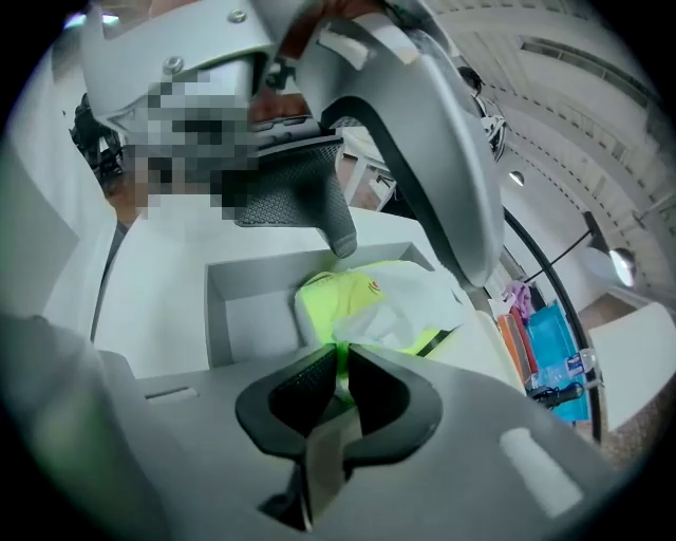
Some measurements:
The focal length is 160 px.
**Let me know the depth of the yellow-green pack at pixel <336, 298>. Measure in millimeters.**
The depth is 128 mm.

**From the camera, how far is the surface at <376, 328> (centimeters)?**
About 10.6 cm.

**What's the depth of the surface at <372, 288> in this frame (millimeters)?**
Close to 130 mm.

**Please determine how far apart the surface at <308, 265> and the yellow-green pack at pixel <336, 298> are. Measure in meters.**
0.054 m

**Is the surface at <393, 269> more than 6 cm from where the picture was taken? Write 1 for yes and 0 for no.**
1

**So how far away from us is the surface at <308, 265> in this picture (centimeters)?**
About 16.4 cm from the camera.

